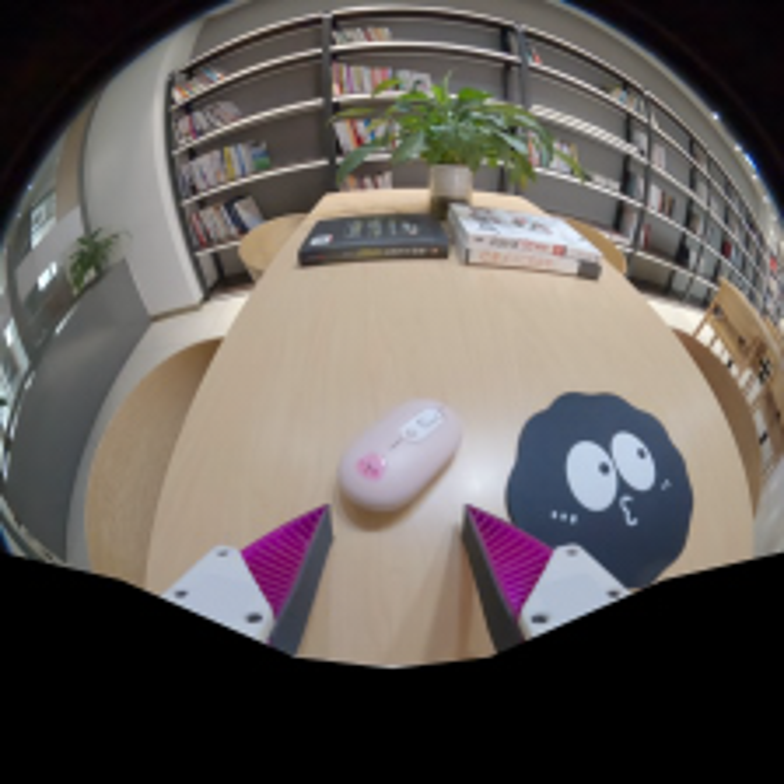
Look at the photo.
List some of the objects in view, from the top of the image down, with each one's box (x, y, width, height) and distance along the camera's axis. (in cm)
- white book: [336, 122, 21, 32], 134.7 cm
- white book: [234, 196, 28, 35], 162.6 cm
- white book: [448, 203, 154, 59], 43.8 cm
- black book: [298, 214, 150, 52], 46.7 cm
- wooden chair: [238, 214, 70, 66], 73.4 cm
- wooden chair: [564, 217, 62, 59], 72.2 cm
- white book: [455, 242, 147, 38], 43.9 cm
- black mouse pad: [508, 392, 185, 196], 20.8 cm
- pink computer mouse: [340, 399, 122, 112], 19.1 cm

